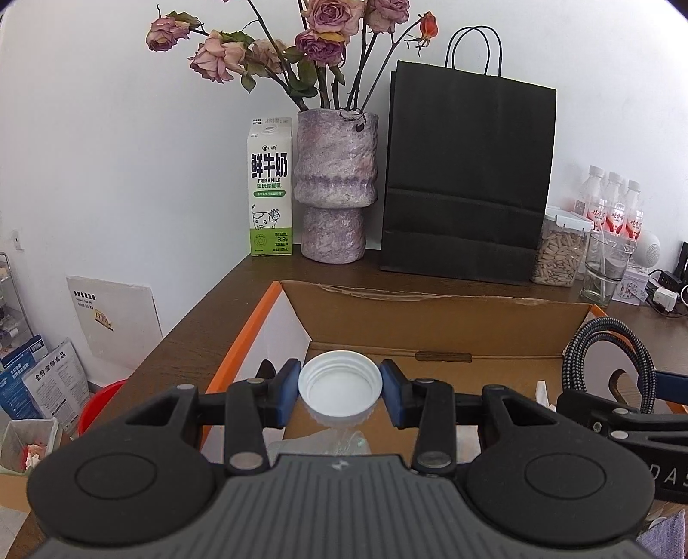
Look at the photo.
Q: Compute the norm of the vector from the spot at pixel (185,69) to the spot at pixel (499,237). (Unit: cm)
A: around 68.7 centimetres
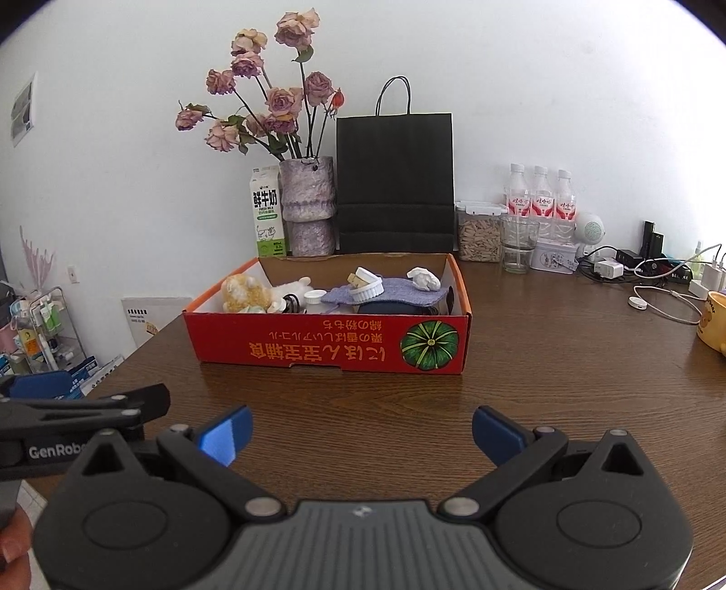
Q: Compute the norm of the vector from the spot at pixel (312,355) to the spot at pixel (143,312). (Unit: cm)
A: around 113.3 centimetres
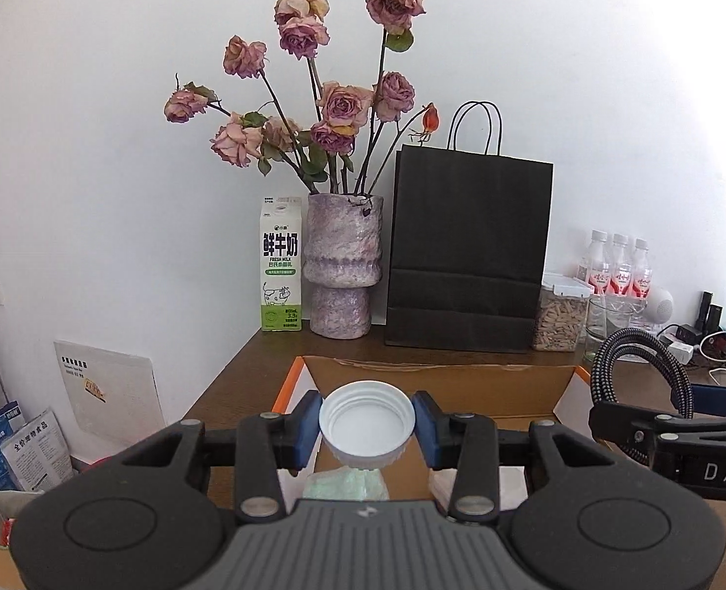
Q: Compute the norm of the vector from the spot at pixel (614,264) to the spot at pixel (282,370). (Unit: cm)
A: around 65.8 centimetres
